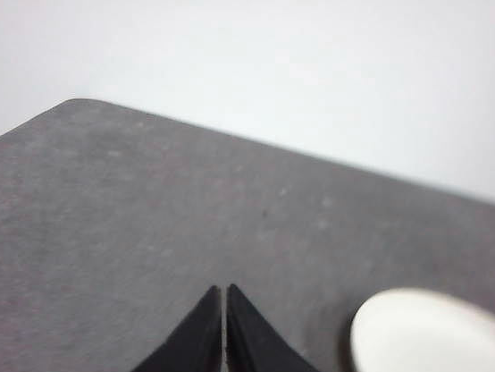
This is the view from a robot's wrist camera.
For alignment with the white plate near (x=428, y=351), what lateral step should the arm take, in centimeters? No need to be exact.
right 17 cm
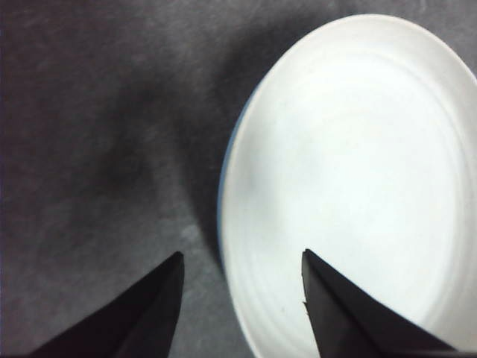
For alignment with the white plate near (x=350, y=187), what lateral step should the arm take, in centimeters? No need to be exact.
right 6 cm
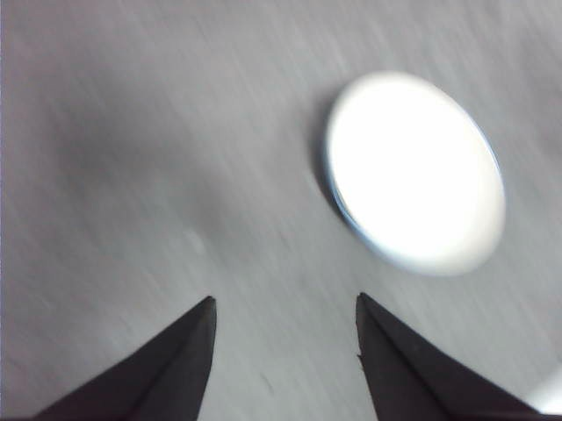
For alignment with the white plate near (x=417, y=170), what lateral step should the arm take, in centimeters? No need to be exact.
right 14 cm
